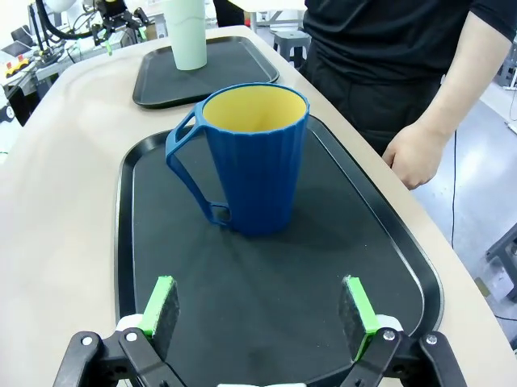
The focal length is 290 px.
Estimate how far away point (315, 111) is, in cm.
42.8
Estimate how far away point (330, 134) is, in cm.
36.3
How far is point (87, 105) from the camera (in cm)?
49.6
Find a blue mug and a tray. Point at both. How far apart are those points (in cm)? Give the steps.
Blue mug: at (252, 122), depth ≈ 24.8 cm
Tray: at (259, 322), depth ≈ 21.4 cm
Offset across the image ≈ 16.2 cm
Depth offset = 24.8 − 21.4 = 3.4 cm
Total distance = √(offset across the image² + depth offset²) = √(16.2² + 3.4²) = 16.6 cm
